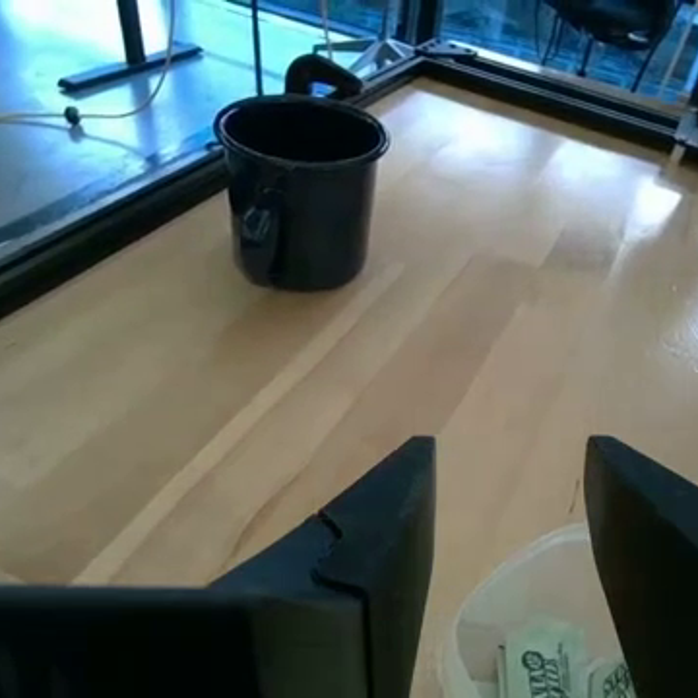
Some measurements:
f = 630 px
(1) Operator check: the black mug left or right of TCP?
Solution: left
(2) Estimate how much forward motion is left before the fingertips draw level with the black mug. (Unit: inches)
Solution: around 13.5 inches
